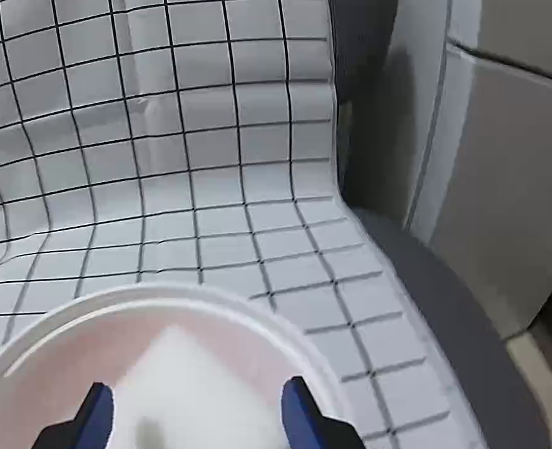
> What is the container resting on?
A white sheet with a grid pattern
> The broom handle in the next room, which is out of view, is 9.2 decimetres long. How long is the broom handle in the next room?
The broom handle is 9.2 decimetres long.
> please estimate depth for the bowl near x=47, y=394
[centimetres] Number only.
12.7
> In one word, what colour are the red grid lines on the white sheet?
Black
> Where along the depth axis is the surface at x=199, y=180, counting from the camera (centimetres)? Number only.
34.7
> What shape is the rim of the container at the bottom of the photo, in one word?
Round
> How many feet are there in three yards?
There are nine feet in three yards.
